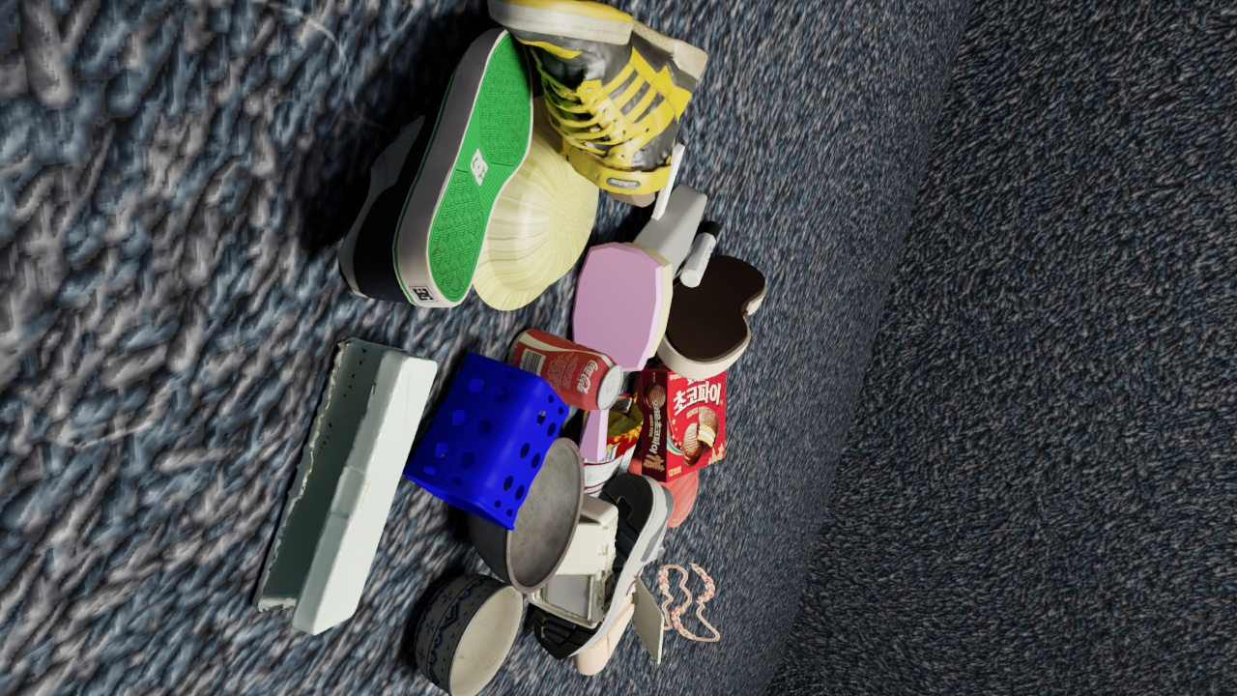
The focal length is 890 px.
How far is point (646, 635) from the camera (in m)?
1.06
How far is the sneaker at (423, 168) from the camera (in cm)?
57.9
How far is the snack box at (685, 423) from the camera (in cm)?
111.8
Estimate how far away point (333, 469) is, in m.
0.58
